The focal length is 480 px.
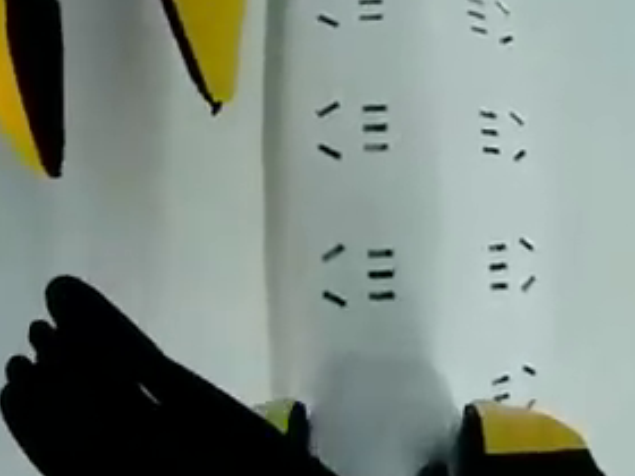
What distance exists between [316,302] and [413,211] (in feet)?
0.142

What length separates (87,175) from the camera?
6.59 inches

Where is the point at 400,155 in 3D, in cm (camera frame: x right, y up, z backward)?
(2.7, 2.7, -15.4)

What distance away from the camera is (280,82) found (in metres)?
0.178

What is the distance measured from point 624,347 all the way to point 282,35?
0.720 ft

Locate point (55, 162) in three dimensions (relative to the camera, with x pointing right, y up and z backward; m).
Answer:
(-0.061, 0.016, -0.097)

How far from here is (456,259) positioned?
0.518 feet

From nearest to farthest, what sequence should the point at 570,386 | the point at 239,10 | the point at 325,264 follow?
the point at 239,10
the point at 325,264
the point at 570,386

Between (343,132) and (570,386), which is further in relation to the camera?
(570,386)

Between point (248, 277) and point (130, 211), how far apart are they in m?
0.051

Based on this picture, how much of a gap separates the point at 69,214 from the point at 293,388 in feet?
0.346

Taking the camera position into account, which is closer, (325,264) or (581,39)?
(325,264)

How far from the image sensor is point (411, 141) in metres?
0.155

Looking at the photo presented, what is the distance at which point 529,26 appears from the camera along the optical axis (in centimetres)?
20.0

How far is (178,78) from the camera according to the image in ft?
0.573

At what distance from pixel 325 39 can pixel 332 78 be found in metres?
0.015

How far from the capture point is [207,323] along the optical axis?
0.175 m

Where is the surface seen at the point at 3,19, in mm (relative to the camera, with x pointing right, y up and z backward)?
(-72, 45, -82)

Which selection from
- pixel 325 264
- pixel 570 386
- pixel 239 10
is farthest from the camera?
pixel 570 386

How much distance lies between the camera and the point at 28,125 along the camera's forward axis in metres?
0.092

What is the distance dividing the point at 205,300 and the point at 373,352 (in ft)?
0.215

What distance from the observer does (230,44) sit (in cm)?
9.0
